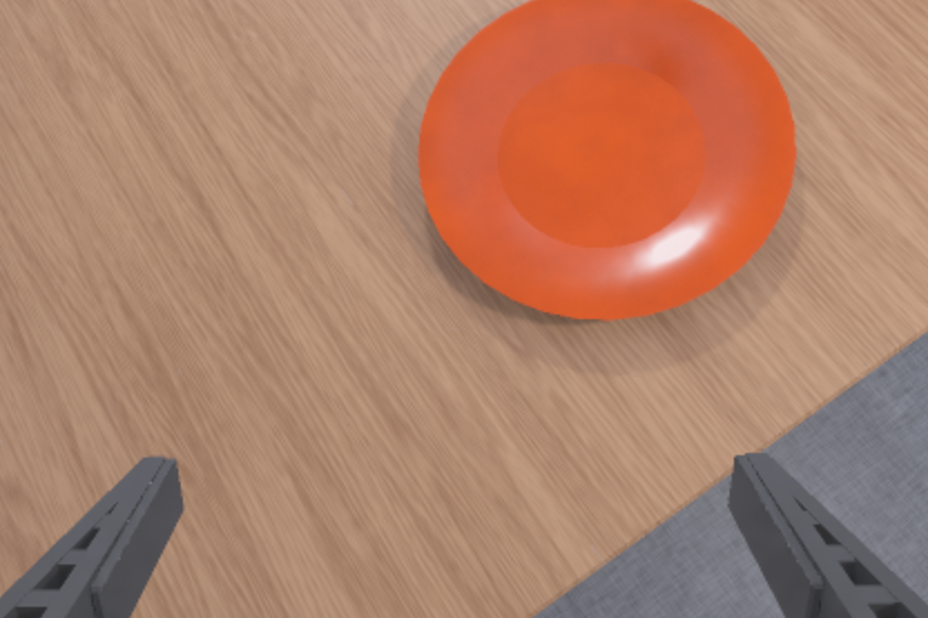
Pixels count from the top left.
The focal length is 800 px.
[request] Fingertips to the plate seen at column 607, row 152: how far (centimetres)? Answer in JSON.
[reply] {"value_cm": 29.5}
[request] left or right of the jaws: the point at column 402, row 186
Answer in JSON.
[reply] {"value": "left"}
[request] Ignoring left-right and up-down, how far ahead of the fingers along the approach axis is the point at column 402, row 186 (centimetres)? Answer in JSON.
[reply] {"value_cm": 29.4}
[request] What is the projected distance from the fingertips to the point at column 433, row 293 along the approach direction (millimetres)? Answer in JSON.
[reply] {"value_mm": 254}
